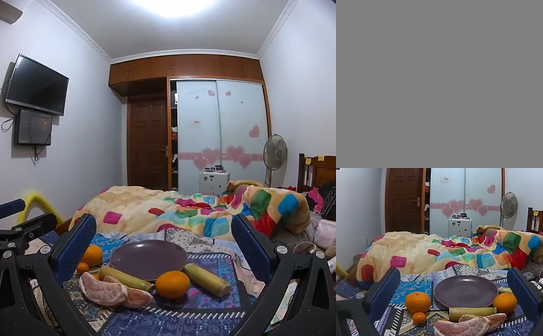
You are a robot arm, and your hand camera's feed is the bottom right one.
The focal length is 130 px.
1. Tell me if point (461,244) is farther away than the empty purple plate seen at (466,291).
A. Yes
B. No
A
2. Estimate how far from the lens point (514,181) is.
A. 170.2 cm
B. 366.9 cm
A
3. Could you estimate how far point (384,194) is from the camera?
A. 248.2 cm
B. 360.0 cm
A
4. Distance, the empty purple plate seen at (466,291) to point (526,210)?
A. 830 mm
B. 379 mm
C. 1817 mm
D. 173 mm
C
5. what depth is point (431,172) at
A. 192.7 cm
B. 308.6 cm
A
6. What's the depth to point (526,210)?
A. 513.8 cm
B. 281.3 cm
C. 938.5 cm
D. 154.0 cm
D
